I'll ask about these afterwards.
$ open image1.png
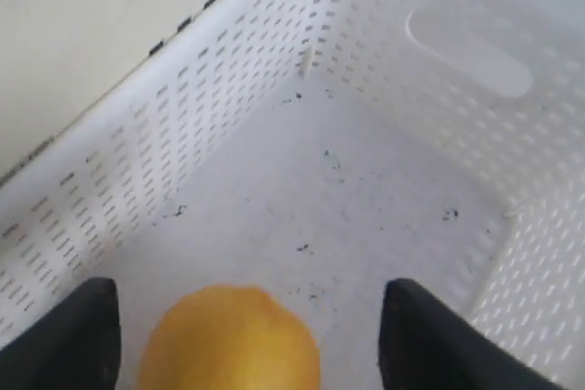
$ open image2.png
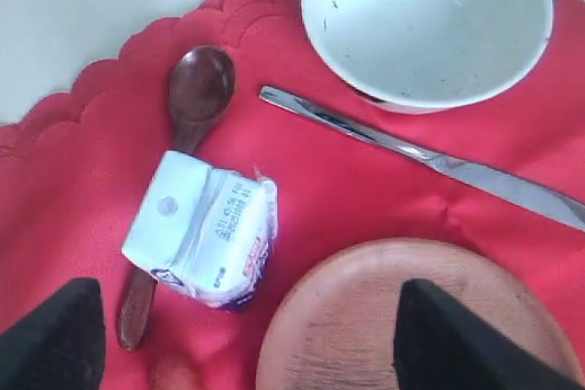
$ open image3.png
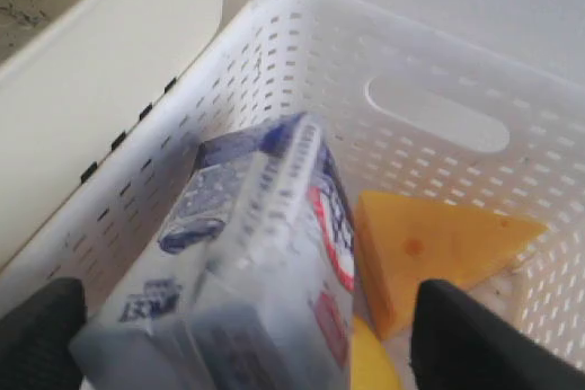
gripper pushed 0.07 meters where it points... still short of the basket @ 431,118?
Yes.
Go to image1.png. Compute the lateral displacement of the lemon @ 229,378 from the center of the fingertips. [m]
0.006 meters left.
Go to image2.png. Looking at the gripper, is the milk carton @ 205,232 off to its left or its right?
Left.
